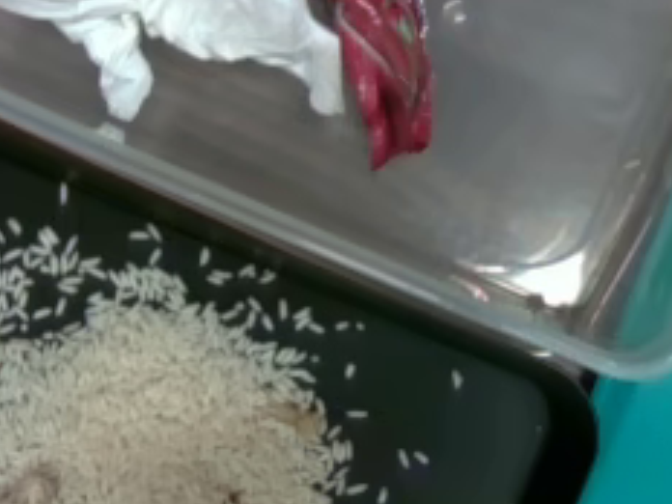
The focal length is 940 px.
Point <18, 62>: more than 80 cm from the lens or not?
no
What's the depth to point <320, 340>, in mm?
Roughly 335 mm from the viewpoint.
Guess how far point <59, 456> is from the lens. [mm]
It's roughly 340 mm from the lens.
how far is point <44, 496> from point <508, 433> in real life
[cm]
I get 16 cm.
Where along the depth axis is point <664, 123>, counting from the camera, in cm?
It's about 33 cm away.
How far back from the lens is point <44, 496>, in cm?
Roughly 34 cm.
